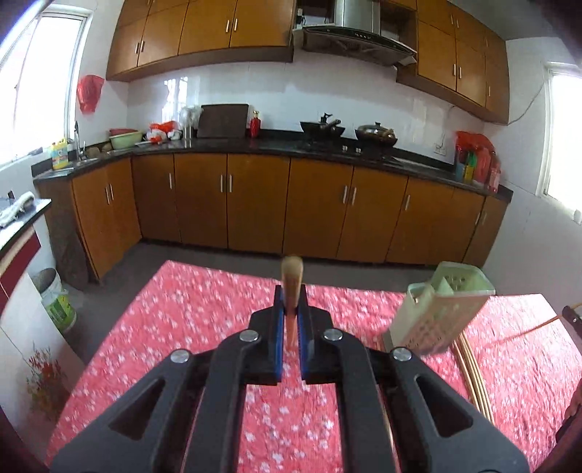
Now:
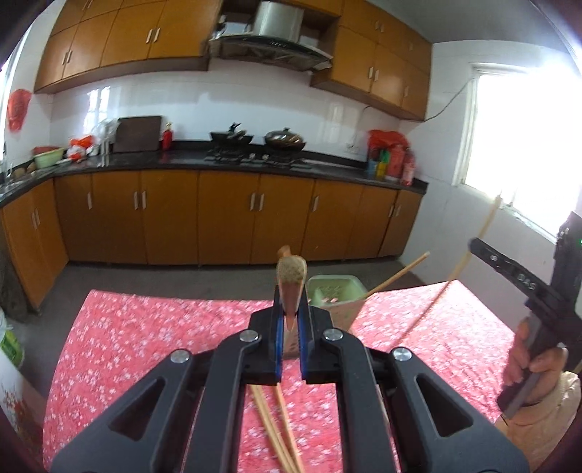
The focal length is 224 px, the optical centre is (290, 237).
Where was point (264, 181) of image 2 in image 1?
[358, 174]
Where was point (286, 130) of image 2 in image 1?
[378, 125]
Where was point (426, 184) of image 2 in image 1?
[511, 192]
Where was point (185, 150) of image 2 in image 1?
[273, 139]
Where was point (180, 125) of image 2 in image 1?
[266, 115]
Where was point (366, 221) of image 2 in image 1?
[454, 226]
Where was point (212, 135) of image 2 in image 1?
[302, 125]
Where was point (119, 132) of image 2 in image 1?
[202, 119]
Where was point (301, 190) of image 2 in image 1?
[393, 187]
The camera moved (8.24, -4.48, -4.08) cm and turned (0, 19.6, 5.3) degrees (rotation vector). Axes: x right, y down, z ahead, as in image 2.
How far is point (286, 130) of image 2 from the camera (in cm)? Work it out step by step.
In image 1: (378, 125)
Lens distortion: too large to triangulate
Depth by eye: about 151.9 cm
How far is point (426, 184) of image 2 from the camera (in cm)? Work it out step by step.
In image 1: (511, 192)
Lens distortion: too large to triangulate
Depth by eye: about 181.7 cm
